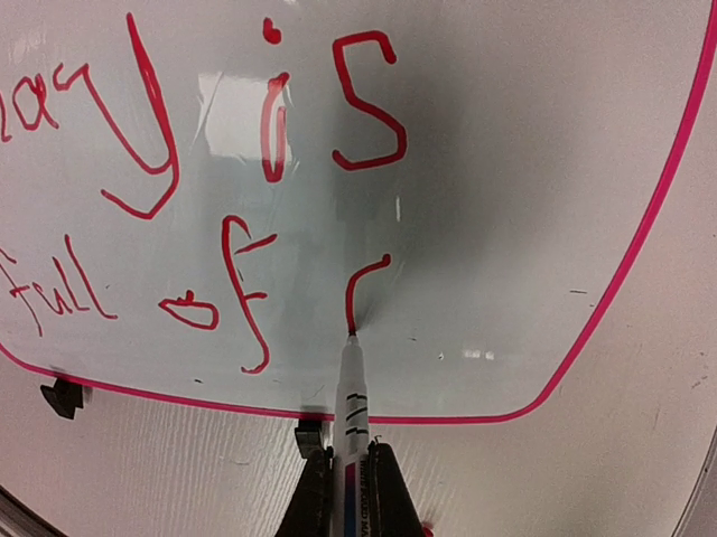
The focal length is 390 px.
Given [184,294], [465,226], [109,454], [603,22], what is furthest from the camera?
[109,454]

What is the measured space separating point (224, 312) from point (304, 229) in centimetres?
5.4

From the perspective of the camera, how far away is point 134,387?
0.639ft

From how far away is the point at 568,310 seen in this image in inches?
5.90

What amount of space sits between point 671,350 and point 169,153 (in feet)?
1.110

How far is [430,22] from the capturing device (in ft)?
0.287

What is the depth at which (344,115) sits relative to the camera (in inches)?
4.13

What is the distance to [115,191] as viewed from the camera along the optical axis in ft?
0.392

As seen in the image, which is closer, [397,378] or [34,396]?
[397,378]

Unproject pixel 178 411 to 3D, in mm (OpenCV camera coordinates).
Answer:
(-111, 94, 220)

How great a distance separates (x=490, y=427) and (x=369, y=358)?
4.38 inches

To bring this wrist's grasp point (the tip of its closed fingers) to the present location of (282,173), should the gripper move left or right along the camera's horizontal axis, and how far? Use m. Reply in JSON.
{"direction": "left", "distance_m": 0.020}

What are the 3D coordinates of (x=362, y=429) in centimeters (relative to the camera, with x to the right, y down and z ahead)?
(0.3, 4.5, 9.9)

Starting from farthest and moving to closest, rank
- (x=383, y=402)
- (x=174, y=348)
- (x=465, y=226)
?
(x=383, y=402) > (x=174, y=348) > (x=465, y=226)

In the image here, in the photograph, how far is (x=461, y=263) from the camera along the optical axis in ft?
0.445

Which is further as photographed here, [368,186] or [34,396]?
[34,396]

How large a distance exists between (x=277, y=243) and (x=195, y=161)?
0.040m

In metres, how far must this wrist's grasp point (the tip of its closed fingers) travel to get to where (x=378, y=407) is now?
0.105

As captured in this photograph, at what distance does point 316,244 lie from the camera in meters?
0.132

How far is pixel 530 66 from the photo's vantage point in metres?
0.093

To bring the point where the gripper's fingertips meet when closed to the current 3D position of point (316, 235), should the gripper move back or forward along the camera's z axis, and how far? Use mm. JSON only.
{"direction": "forward", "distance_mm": 37}

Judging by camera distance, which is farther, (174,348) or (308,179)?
(174,348)

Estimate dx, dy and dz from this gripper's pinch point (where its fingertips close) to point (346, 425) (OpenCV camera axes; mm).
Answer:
(0, -8, 7)

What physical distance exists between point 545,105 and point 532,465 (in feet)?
0.733

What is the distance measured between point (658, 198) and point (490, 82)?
8.5cm

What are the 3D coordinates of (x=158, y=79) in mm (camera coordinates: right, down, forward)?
(-58, -56, 97)

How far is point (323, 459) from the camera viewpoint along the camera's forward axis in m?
0.082
